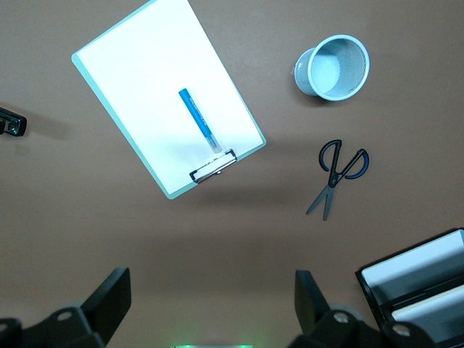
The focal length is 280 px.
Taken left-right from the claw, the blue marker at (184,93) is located 7 centimeters to the left.
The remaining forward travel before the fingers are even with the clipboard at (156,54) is 35 centimeters.
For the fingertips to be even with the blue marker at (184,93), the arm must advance 35 centimeters.
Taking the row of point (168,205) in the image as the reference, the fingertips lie below it.
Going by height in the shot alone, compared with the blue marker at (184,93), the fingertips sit lower.
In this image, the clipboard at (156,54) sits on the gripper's left.
